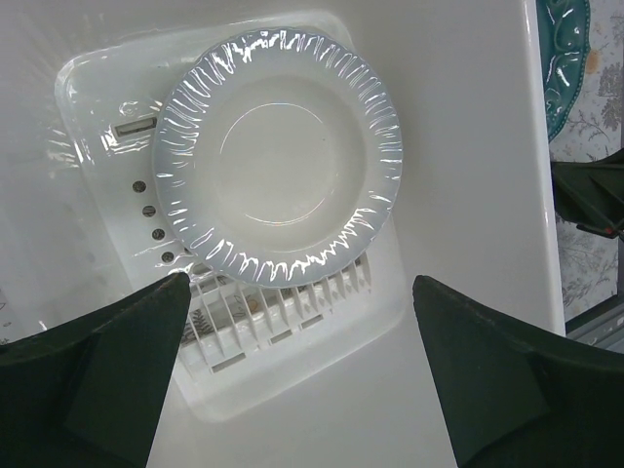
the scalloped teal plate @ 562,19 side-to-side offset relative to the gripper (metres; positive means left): -0.25
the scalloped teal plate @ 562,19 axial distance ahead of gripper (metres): 0.31
